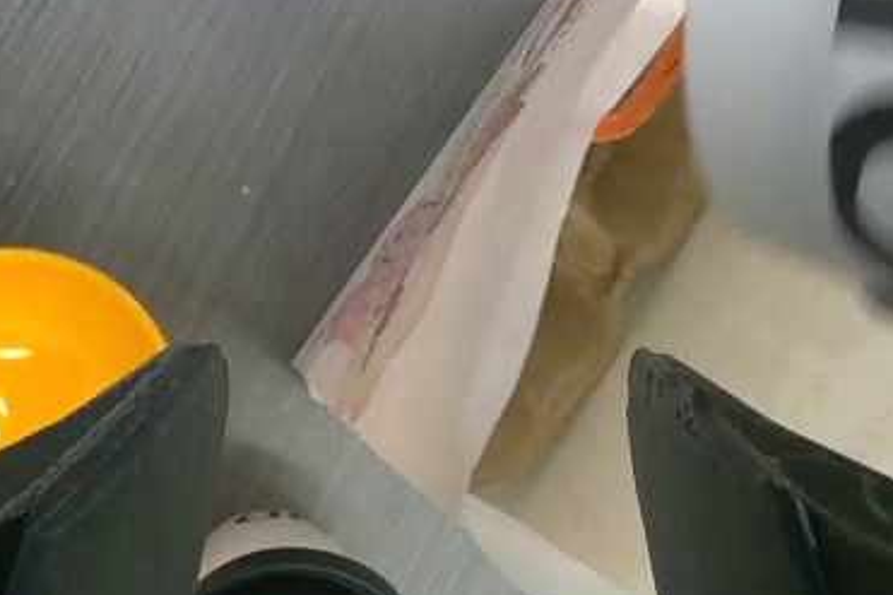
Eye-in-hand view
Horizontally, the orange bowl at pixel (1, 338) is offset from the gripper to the left.
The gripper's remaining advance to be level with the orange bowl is 0.113 metres.
